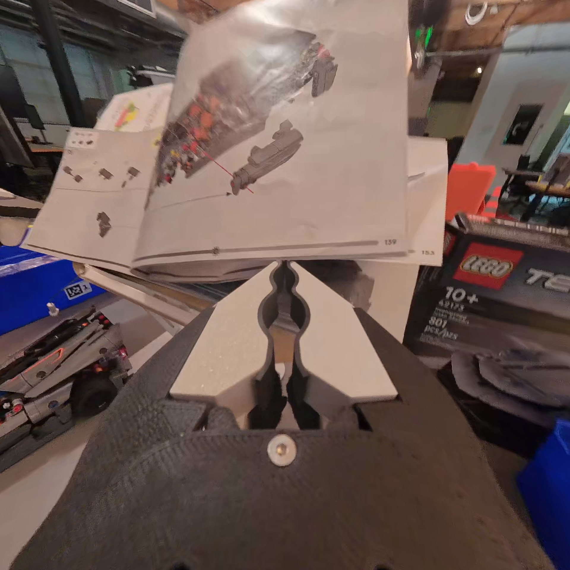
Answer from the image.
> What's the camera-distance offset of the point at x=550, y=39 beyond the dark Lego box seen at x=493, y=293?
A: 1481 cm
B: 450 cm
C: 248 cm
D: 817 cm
B
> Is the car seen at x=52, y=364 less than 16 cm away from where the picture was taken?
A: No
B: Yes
A
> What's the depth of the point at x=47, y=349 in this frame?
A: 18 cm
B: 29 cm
B
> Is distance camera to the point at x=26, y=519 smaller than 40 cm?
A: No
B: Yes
B
